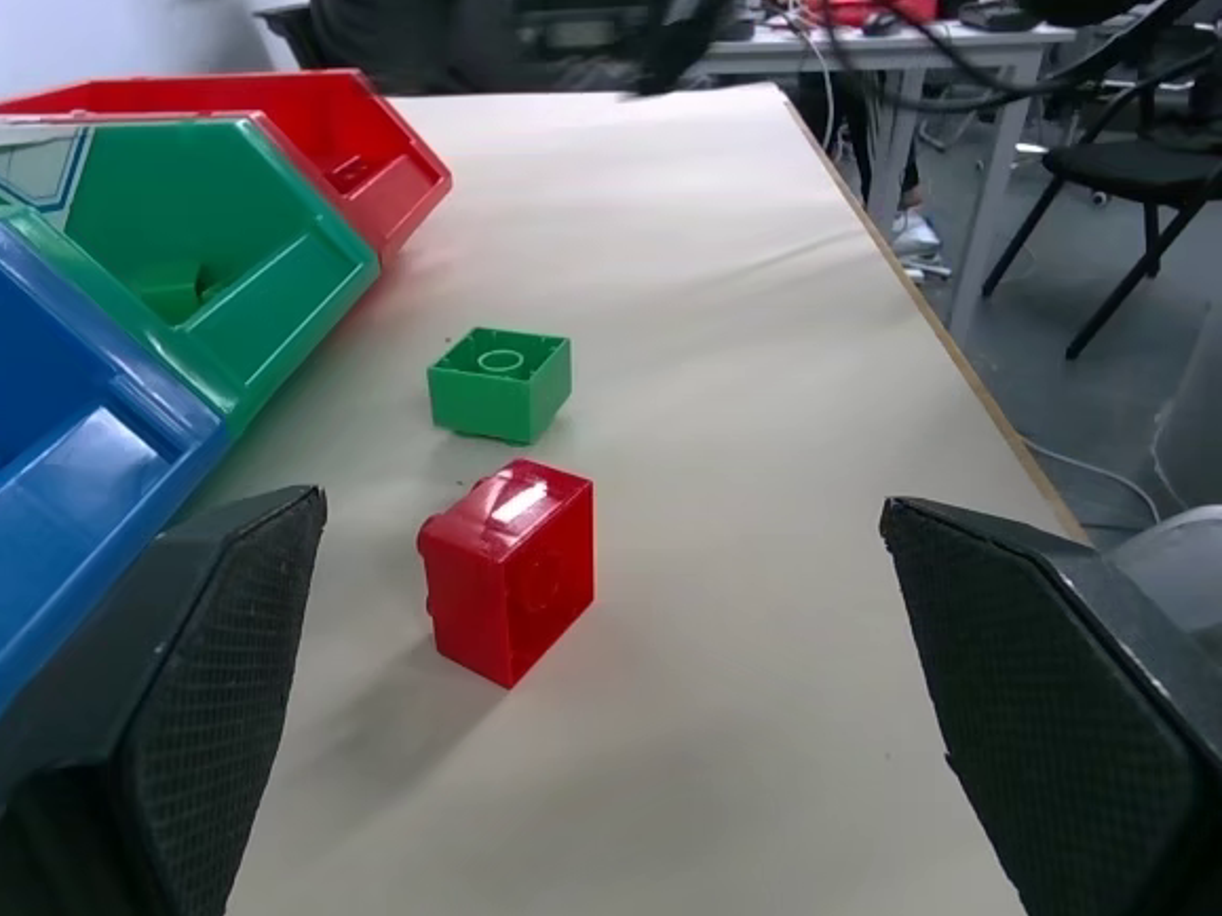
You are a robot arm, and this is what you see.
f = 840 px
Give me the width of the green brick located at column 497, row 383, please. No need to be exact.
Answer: about 0.04 m
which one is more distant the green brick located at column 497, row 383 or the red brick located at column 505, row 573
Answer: the green brick
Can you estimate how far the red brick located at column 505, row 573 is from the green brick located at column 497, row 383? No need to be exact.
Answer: about 0.10 m
